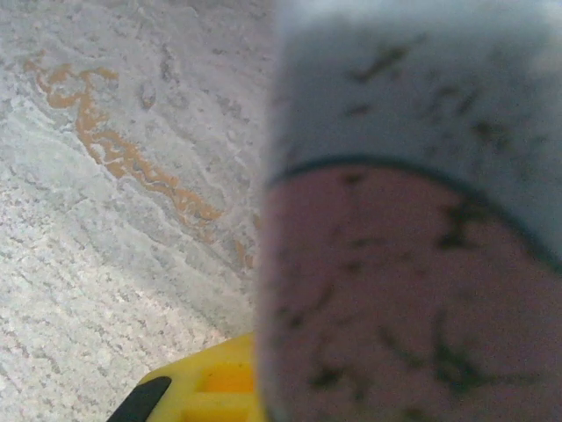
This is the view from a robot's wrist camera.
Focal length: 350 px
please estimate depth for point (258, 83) Approximately 9.6 cm
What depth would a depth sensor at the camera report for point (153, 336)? Approximately 9.5 cm
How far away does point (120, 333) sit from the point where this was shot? Approximately 9.6 cm
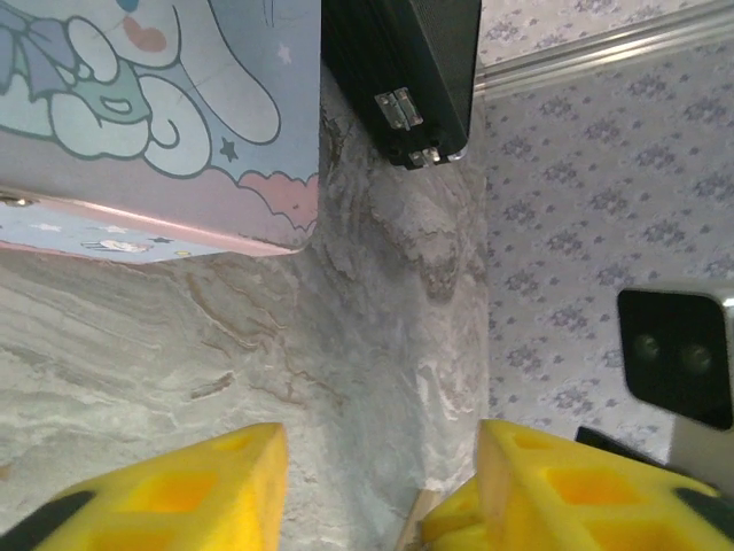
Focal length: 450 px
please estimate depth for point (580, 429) Approximately 17.9 cm
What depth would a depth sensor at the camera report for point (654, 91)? Approximately 66.9 cm
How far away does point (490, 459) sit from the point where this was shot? Approximately 7.9 cm
